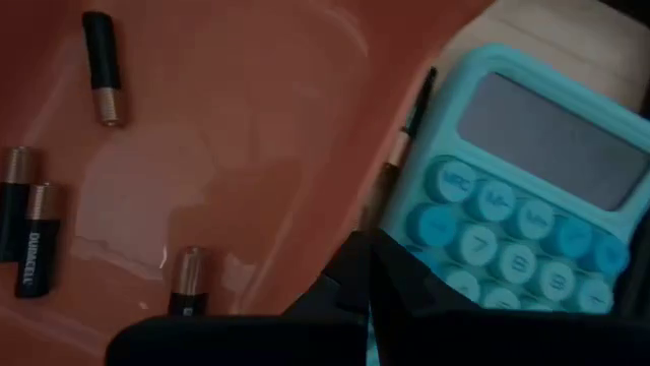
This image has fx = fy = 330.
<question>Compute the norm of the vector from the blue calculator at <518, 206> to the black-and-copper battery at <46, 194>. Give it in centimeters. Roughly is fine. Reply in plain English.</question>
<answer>The Euclidean distance from the blue calculator at <518, 206> to the black-and-copper battery at <46, 194> measures 19 centimetres.</answer>
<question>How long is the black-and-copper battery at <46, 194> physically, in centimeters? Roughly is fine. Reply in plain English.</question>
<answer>At full length, the black-and-copper battery at <46, 194> measures close to 4 centimetres.</answer>
